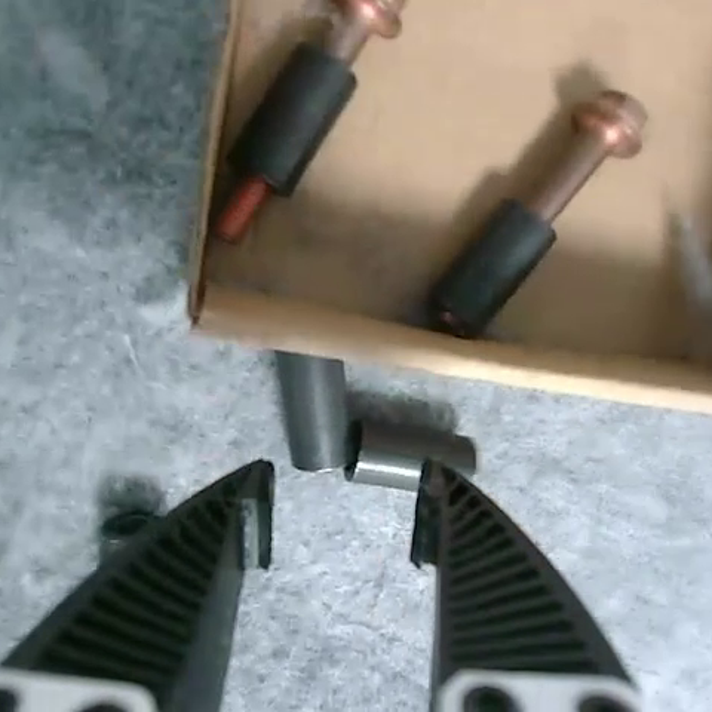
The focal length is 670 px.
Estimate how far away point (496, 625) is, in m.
0.086
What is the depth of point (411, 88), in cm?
18.2
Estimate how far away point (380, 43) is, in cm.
17.9
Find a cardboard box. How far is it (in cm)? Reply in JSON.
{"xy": [456, 114], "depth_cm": 18.5}
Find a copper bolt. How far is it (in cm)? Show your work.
Position in the image: (248, 196)
Endpoints: (223, 241), (259, 178)
Size in the image = sqrt((259 - 223)**2 + (241 - 178)**2) = 73 px
Real size ~ 1.8 cm
Depth = focal length * real size / size in the image = 670 * 1.8 / 73 = 16.5 cm
